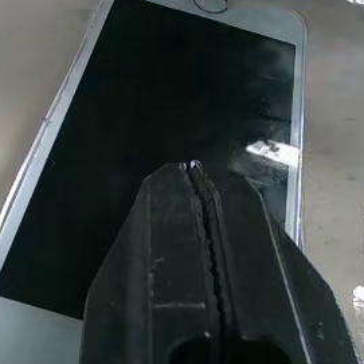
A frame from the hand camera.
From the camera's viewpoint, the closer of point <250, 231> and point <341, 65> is point <250, 231>.
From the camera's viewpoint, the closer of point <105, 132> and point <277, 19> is point <105, 132>.
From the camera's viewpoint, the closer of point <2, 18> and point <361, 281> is point <361, 281>.
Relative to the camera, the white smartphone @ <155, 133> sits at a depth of 12 cm.
